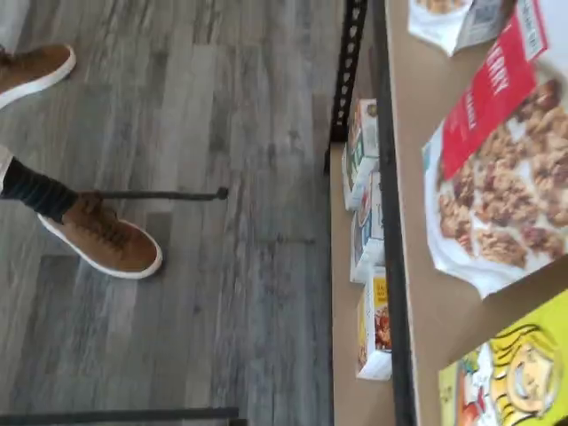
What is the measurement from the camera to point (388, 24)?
1.484 ft

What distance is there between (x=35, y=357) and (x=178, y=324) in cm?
27.9

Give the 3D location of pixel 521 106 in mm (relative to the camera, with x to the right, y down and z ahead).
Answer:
(112, -56, 262)

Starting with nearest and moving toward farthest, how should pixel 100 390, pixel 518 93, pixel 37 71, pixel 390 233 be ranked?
pixel 518 93 < pixel 390 233 < pixel 100 390 < pixel 37 71

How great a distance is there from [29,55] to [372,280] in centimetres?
108.9

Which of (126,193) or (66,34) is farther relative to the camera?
(66,34)

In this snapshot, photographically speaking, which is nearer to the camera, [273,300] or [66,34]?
[273,300]

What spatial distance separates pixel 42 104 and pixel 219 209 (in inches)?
21.59

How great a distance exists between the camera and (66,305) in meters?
1.09

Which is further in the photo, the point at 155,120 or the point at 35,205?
the point at 155,120

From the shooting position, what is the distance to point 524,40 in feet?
0.89

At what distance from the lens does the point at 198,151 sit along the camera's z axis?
127.3 centimetres

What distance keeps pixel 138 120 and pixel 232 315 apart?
1.838 feet

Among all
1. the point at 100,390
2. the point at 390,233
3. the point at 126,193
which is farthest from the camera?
the point at 126,193

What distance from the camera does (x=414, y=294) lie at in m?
0.34

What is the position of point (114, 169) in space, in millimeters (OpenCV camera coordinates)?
(-412, -125, 1250)

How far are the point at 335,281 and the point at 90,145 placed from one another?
0.69 metres

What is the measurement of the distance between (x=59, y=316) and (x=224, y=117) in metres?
0.59

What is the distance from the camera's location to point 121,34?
4.775 feet

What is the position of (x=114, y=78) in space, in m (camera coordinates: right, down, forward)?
(-0.453, -0.370, 1.381)

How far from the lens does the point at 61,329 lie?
107.1 cm

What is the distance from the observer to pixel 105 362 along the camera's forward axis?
3.413 ft

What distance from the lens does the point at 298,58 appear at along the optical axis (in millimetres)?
1411
